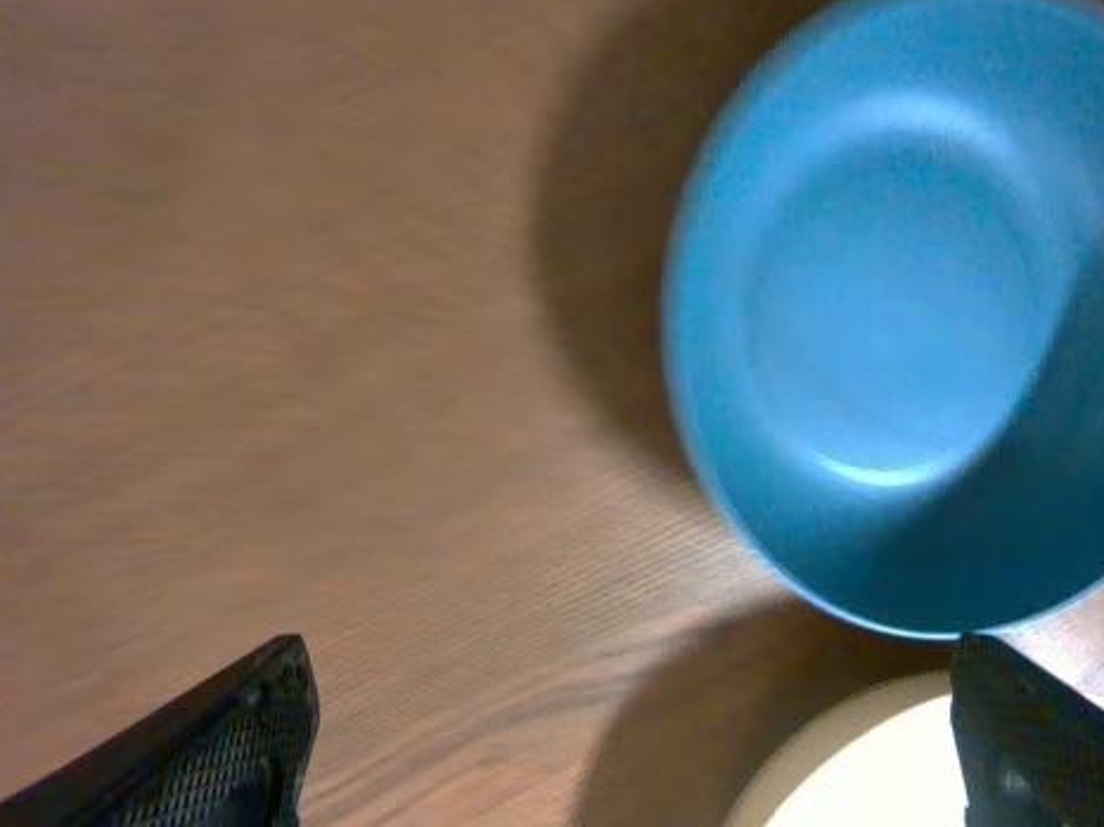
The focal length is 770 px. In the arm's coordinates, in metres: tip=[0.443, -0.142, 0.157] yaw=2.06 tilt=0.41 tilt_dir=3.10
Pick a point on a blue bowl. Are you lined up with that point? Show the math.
Blue bowl: pixel (958, 283)
Spot straight below the gripper: (511, 461)
Gap right in the image ≈ 0.166 m
Gap up in the image ≈ 0.062 m
Image right, in the arm's axes = (cos(yaw), sin(yaw)) = (cos(2.06), sin(2.06)) = (-0.470, 0.883)
Image up, in the arm's axes = (-sin(yaw), cos(yaw)) = (-0.883, -0.470)
Move = gap right × image right + gap up × image up = 0.166 × (-0.470, 0.883) + 0.062 × (-0.883, -0.470) = (-0.133, 0.117) m
New position = tip + move = (0.443, -0.142) + (-0.133, 0.117) = (0.310, -0.025) m
Length of the move = √((-0.133)² + 0.117²) = 0.177 m
Lined up (within 0.02 m)? 0.177 ≥ 0.02, so no
